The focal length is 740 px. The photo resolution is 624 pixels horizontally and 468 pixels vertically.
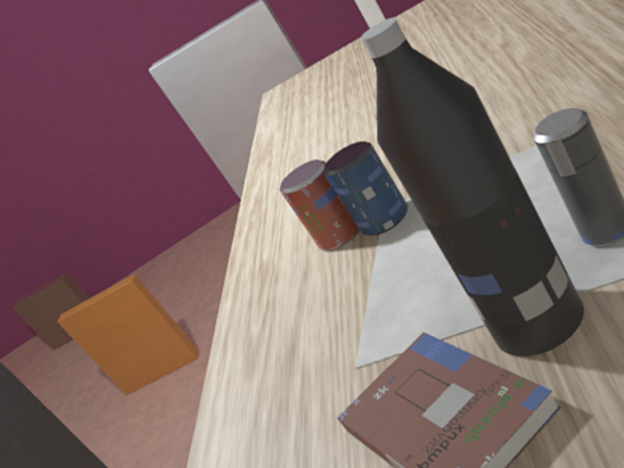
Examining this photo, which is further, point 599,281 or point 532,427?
point 599,281

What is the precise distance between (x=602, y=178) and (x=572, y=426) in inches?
9.42

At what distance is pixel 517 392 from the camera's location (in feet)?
1.944

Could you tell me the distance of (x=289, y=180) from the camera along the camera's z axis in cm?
101.0

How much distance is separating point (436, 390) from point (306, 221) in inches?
16.08

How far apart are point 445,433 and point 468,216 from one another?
0.180m

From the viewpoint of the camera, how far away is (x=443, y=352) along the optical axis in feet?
2.247

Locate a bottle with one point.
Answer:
[470, 197]

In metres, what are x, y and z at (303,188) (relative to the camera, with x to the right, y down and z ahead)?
(-0.011, -0.060, 0.976)

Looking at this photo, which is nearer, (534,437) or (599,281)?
(534,437)

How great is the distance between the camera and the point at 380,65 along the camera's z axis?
55.3 cm

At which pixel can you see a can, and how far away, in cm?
[583,177], 66.7 cm

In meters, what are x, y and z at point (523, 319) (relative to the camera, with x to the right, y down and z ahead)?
(0.181, 0.073, 0.622)

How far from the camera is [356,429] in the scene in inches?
26.21

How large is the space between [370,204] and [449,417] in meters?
0.396

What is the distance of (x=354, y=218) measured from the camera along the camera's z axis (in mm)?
985

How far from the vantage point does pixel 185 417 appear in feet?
9.108

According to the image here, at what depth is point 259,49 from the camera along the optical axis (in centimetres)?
217.0
